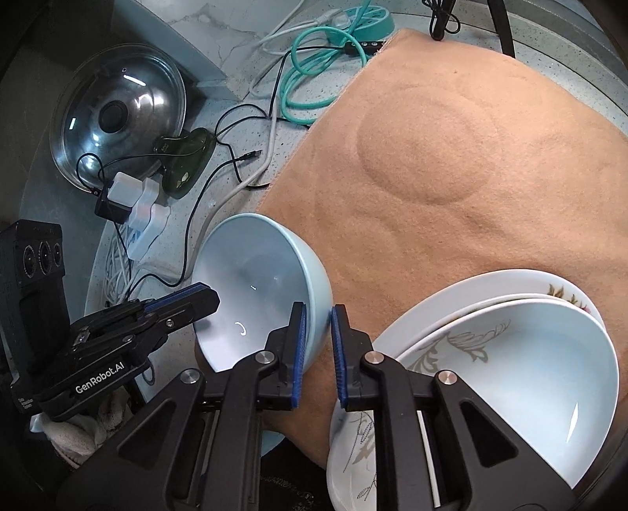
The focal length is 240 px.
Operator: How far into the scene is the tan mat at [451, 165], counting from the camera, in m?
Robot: 0.148 m
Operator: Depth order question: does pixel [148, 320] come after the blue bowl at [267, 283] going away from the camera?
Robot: no
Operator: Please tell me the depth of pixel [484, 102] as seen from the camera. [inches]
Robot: 5.6 in
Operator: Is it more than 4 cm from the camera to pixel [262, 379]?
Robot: yes
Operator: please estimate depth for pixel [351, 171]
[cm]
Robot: 18.4 cm
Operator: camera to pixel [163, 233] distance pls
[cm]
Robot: 35.1 cm
